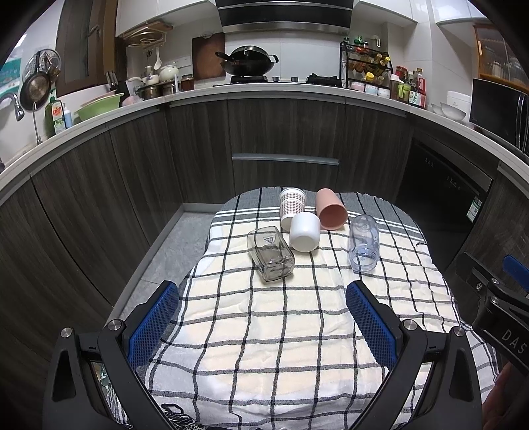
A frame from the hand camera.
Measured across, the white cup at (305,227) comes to 6.1 cm.
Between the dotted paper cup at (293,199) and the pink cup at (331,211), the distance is 9.9 cm.
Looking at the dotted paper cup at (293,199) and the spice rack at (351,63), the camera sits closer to the dotted paper cup.
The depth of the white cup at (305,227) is 40.0 cm.
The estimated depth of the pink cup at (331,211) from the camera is 47.7 cm.
